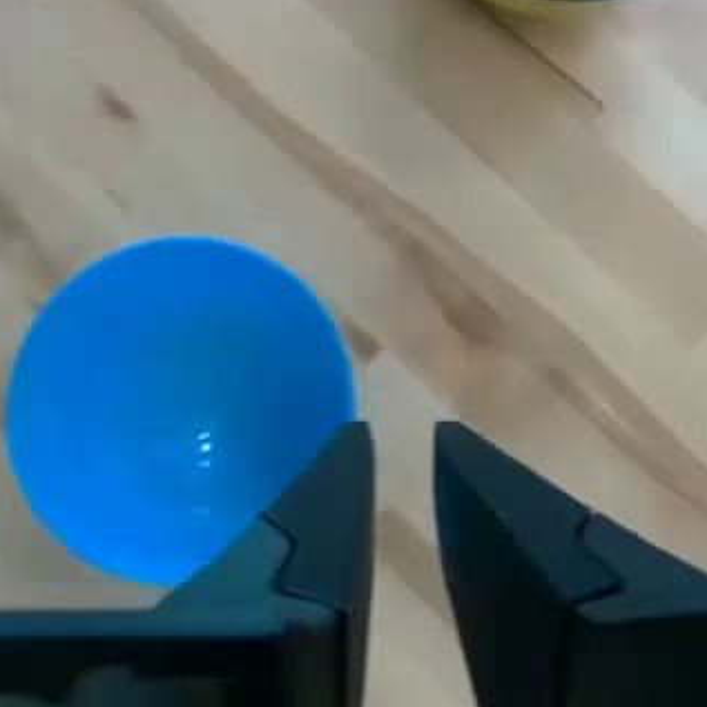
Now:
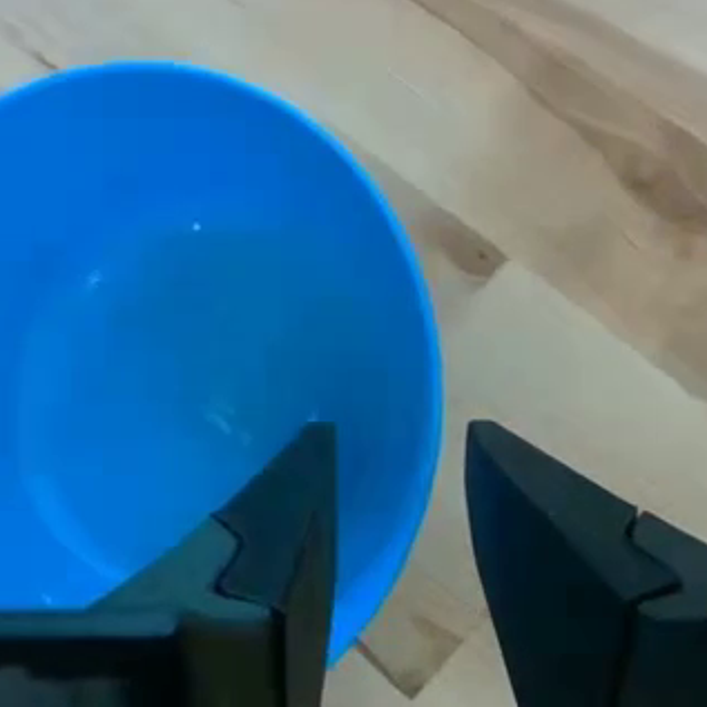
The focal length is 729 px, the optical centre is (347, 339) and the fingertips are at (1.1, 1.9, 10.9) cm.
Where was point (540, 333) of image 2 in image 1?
[397, 390]
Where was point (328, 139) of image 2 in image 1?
[298, 283]
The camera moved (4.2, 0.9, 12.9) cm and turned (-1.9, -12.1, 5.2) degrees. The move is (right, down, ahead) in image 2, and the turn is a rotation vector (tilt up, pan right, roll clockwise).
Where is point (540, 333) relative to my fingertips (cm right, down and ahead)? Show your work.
Same point in image 1: (397, 390)
Lens distortion: small, but the point shifts too little to triangulate reliably
Depth by eye ~ 15.6 cm
Right of the camera = (x - centre x) * depth / focal length = (540 - 347) * 15.6 / 729 = 4.1 cm
Down from the camera = (y - centre y) * depth / focal length = (333 - 339) * 15.6 / 729 = -0.1 cm
Offset = (right, down, depth) - fingertips = (4.1, -0.1, 15.6) - (1.1, 1.9, 10.9) = (3.0, -2.0, 4.7) cm
Is that point where the fingertips would close? no
